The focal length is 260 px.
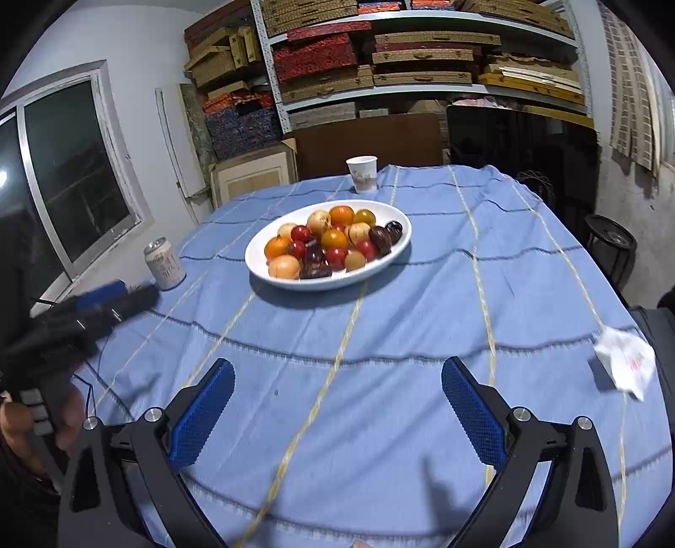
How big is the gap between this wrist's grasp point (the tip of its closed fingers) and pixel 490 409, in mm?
78

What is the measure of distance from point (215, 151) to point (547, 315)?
199.7cm

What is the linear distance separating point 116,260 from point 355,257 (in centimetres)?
137.8

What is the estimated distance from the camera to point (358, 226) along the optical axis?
36.6 centimetres

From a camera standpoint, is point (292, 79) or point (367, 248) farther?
point (292, 79)

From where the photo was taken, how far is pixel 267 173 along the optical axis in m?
1.410

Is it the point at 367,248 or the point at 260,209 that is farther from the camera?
the point at 260,209

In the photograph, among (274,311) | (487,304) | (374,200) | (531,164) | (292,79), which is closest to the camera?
(487,304)

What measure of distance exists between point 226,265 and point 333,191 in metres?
0.352

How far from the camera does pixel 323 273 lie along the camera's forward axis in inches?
13.23

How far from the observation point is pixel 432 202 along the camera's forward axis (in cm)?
49.6

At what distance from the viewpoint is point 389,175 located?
0.665m

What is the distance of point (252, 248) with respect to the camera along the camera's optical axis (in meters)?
0.403

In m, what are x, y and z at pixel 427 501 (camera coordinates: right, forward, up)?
(0.061, 0.126, -0.147)

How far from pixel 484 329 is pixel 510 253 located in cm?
16.0

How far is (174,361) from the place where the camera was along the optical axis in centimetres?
27.8

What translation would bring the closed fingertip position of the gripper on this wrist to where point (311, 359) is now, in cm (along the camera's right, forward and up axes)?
(-2.9, 12.7, -3.6)

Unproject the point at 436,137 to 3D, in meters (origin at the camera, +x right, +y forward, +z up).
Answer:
(0.513, 1.142, 0.793)

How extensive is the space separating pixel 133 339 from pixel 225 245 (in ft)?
0.903

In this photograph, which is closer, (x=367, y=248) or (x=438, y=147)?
(x=367, y=248)

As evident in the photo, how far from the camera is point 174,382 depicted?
248 millimetres

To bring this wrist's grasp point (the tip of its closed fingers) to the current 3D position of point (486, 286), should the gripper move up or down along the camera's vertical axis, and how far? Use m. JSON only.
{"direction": "up", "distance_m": 0.038}

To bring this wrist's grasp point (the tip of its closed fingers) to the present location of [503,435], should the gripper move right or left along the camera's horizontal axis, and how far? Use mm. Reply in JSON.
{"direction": "right", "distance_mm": 47}

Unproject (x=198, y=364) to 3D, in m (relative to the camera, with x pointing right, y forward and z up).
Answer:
(-0.169, 0.271, -0.093)

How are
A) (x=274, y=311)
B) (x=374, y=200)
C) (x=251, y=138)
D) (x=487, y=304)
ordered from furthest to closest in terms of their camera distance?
1. (x=251, y=138)
2. (x=374, y=200)
3. (x=274, y=311)
4. (x=487, y=304)

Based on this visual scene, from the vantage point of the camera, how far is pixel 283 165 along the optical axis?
1.373m

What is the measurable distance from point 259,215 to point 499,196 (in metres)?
0.564
